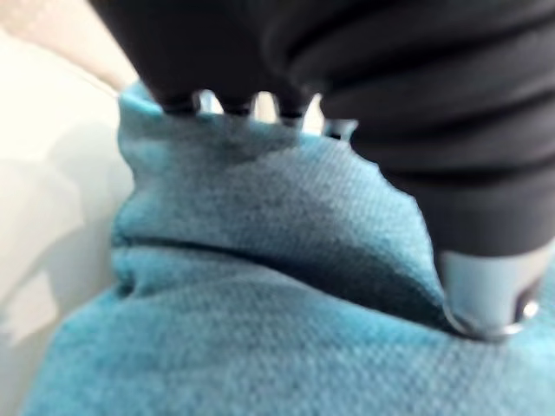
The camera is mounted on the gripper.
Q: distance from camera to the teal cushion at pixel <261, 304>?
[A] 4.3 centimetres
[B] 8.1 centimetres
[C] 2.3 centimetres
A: [B] 8.1 centimetres
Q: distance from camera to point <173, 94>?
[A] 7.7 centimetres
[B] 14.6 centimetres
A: [A] 7.7 centimetres
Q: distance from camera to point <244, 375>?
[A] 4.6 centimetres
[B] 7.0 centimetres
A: [B] 7.0 centimetres
